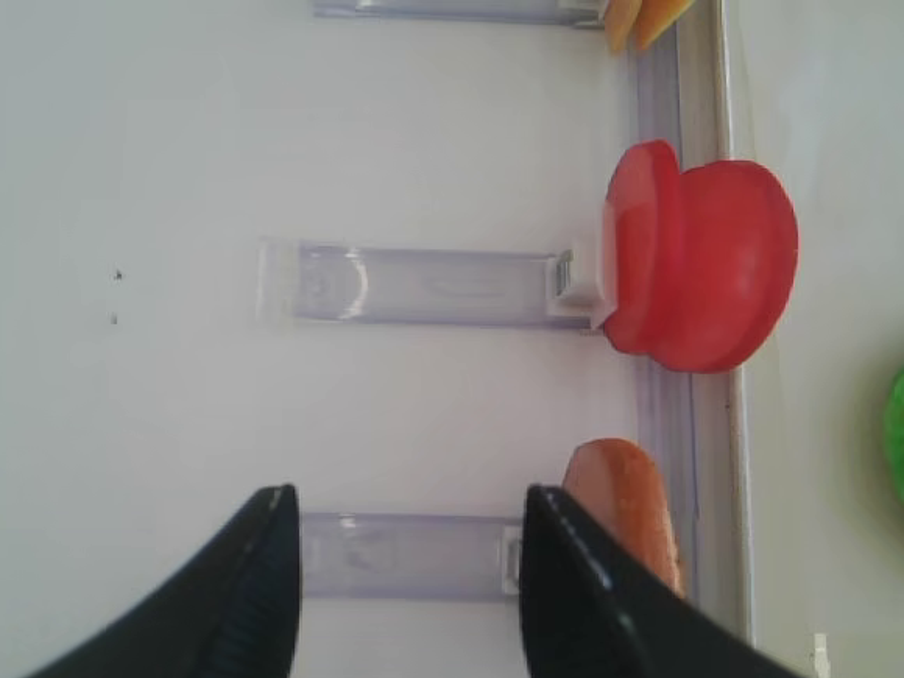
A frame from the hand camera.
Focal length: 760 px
Need the tomato slice at <642, 195>'s length. Round it. 8 cm
Work out how far the tomato slice at <642, 195> is from the camera's viewpoint. Round it. 27 cm
